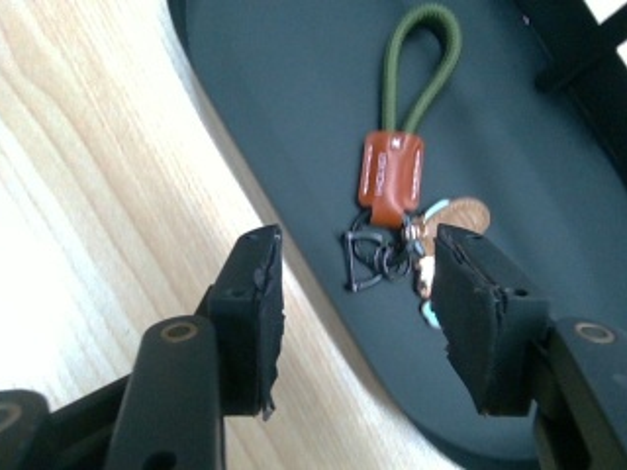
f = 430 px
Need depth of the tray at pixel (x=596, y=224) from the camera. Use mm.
Roughly 193 mm.
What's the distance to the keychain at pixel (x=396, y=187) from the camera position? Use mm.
Approximately 186 mm.
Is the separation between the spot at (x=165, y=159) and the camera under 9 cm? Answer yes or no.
no
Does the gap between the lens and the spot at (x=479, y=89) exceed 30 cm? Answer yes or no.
no
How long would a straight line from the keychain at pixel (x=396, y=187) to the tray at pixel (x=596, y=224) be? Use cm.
Roughly 9.6 cm.
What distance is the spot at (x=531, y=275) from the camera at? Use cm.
Close to 19.0 cm.
